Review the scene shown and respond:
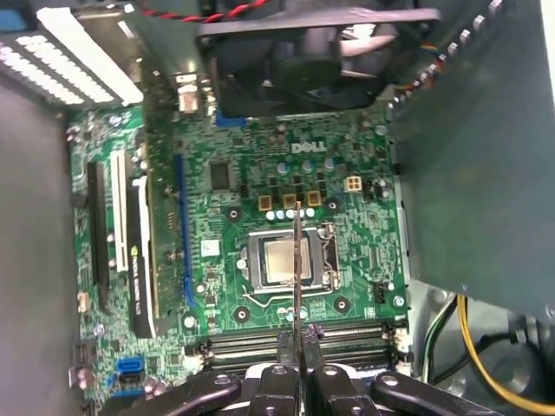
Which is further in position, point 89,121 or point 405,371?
point 89,121

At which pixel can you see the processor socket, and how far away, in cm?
[282, 259], 25.4 cm

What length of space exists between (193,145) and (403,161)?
0.534 feet

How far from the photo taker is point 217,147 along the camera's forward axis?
26.4 centimetres

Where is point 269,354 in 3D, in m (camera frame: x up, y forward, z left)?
(-0.104, 0.251, 0.005)

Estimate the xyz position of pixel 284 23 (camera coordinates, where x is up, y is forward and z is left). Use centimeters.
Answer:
(6.7, 12.1, -0.3)

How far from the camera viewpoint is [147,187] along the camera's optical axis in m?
0.19

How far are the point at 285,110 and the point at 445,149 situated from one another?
3.92 inches

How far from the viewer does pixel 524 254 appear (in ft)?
0.48

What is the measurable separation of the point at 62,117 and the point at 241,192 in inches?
5.76

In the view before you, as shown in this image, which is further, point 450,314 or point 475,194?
point 450,314

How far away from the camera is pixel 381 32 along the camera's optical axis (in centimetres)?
15.1

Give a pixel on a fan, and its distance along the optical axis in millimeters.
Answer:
(303, 43), 150 millimeters

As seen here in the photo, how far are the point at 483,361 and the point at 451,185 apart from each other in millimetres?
163

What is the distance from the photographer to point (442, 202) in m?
0.21

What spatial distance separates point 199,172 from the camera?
0.26 m

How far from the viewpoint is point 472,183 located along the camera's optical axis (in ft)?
0.59

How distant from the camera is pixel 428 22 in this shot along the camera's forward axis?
0.13 m

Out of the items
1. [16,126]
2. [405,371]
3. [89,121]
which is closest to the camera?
[16,126]
